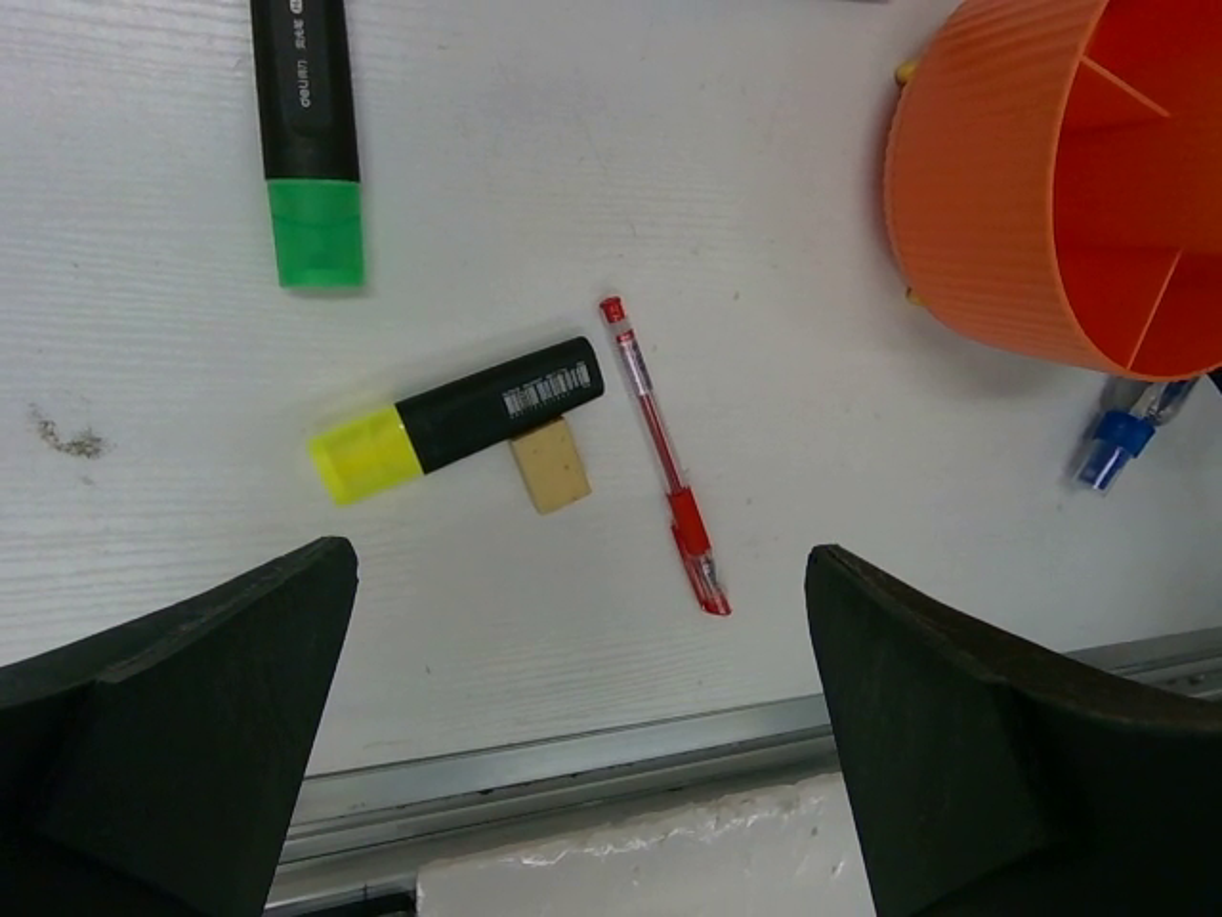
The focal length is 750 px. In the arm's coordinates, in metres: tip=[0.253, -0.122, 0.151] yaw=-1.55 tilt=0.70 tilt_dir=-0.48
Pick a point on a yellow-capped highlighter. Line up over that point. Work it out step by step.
Yellow-capped highlighter: at (459, 415)
Going straight down, the gripper lands at: (457, 430)
Error right in the picture ≈ 0.001 m
Error up in the picture ≈ 0.005 m
Picture right, in the arm's axes = (cos(yaw), sin(yaw)) = (cos(-1.55), sin(-1.55)) = (0.021, -1.000)
Picture up, in the arm's axes = (-sin(yaw), cos(yaw)) = (1.000, 0.021)
Move = error right · picture right + error up · picture up = 0.001 · (0.021, -1.000) + 0.005 · (1.000, 0.021) = (0.005, -0.001) m
Target = tip + move = (0.253, -0.122) + (0.005, -0.001) = (0.258, -0.123) m
Length of the move = √(0.005² + (-0.001)²) = 0.005 m
Lined up to begin with (within 0.02 m)? 0.005 < 0.02, so yes
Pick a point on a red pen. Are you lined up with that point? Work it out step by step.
Red pen: at (665, 453)
Going straight down, the gripper lands at: (457, 430)
Error right in the picture ≈ 0.085 m
Error up in the picture ≈ -0.019 m
Picture right, in the arm's axes = (cos(yaw), sin(yaw)) = (cos(-1.55), sin(-1.55)) = (0.021, -1.000)
Picture up, in the arm's axes = (-sin(yaw), cos(yaw)) = (1.000, 0.021)
Move = error right · picture right + error up · picture up = 0.085 · (0.021, -1.000) + (-0.019) · (1.000, 0.021) = (-0.017, -0.085) m
Target = tip + move = (0.253, -0.122) + (-0.017, -0.085) = (0.236, -0.207) m
Length of the move = √((-0.017)² + (-0.085)²) = 0.087 m
Lined up (within 0.02 m)? 0.087 ≥ 0.02, so no
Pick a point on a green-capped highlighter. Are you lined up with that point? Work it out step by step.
Green-capped highlighter: at (306, 132)
Going straight down, the gripper lands at: (457, 430)
Error right in the picture ≈ -0.039 m
Error up in the picture ≈ 0.093 m
Picture right, in the arm's axes = (cos(yaw), sin(yaw)) = (cos(-1.55), sin(-1.55)) = (0.021, -1.000)
Picture up, in the arm's axes = (-sin(yaw), cos(yaw)) = (1.000, 0.021)
Move = error right · picture right + error up · picture up = -0.039 · (0.021, -1.000) + 0.093 · (1.000, 0.021) = (0.092, 0.041) m
Target = tip + move = (0.253, -0.122) + (0.092, 0.041) = (0.345, -0.081) m
Length of the move = √(0.092² + 0.041²) = 0.101 m
Lined up (within 0.02 m)? 0.101 ≥ 0.02, so no
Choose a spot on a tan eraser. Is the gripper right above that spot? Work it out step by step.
Tan eraser: at (550, 463)
Going straight down, the gripper lands at: (457, 430)
Error right in the picture ≈ 0.035 m
Error up in the picture ≈ -0.017 m
Picture right, in the arm's axes = (cos(yaw), sin(yaw)) = (cos(-1.55), sin(-1.55)) = (0.021, -1.000)
Picture up, in the arm's axes = (-sin(yaw), cos(yaw)) = (1.000, 0.021)
Move = error right · picture right + error up · picture up = 0.035 · (0.021, -1.000) + (-0.017) · (1.000, 0.021) = (-0.016, -0.035) m
Target = tip + move = (0.253, -0.122) + (-0.016, -0.035) = (0.237, -0.157) m
Length of the move = √((-0.016)² + (-0.035)²) = 0.038 m
Lined up (within 0.02 m)? 0.038 ≥ 0.02, so no
